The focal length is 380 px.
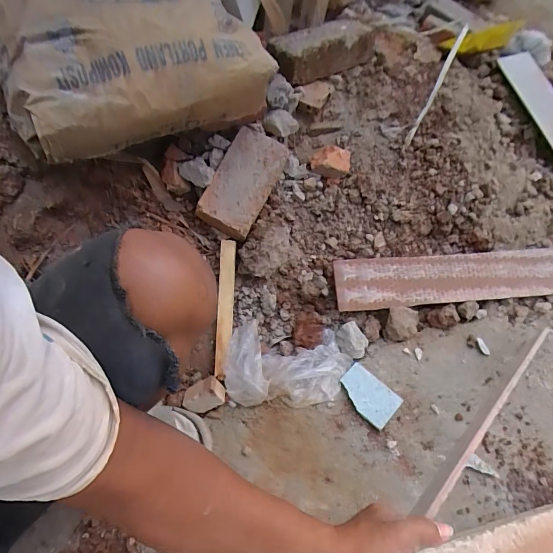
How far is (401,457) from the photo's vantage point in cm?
60.5

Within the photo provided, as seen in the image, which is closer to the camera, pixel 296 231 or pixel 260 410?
pixel 260 410

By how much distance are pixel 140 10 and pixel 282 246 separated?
0.413 metres

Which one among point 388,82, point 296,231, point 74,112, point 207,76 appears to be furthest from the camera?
point 388,82

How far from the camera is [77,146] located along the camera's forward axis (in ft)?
1.657

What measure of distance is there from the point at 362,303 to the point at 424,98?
1.633 feet

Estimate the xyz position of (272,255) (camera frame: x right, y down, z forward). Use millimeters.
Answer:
(-8, -39, 707)

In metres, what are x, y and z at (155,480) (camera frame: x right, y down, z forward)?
(-0.095, 0.159, 0.296)

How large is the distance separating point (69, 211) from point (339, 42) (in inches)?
23.72

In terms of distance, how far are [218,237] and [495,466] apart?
1.958ft

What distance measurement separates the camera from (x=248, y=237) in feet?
2.224

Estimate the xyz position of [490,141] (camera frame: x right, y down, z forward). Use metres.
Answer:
(0.493, -0.312, 0.874)

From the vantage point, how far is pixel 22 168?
577mm

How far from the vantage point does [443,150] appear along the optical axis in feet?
2.719

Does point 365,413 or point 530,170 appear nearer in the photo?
point 365,413

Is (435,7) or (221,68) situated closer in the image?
(221,68)

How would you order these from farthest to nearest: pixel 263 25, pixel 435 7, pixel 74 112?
pixel 435 7 > pixel 263 25 > pixel 74 112

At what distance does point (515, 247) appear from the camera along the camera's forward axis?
79.8 centimetres

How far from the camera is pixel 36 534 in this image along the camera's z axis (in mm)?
531

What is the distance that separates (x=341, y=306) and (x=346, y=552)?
435 mm

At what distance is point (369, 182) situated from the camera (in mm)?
766

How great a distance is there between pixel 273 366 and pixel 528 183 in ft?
2.294

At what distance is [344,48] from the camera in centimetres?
78.1
